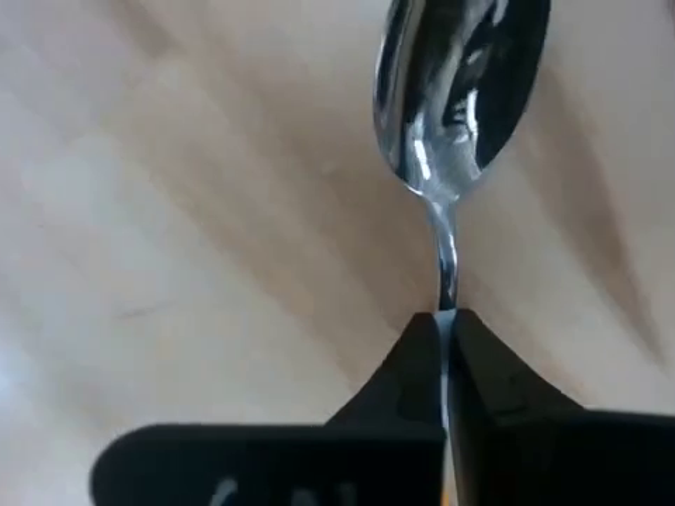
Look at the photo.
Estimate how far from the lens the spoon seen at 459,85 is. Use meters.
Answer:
Looks like 0.089 m.
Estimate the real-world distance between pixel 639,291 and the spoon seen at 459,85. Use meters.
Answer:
Around 0.066 m, point to point.
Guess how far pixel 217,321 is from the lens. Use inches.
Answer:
It's 4.6 in away.
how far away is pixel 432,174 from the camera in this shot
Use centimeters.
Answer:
9.5 cm or so.
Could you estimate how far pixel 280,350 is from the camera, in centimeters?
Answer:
Close to 11.6 cm.
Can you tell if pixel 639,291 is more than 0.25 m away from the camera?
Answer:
no
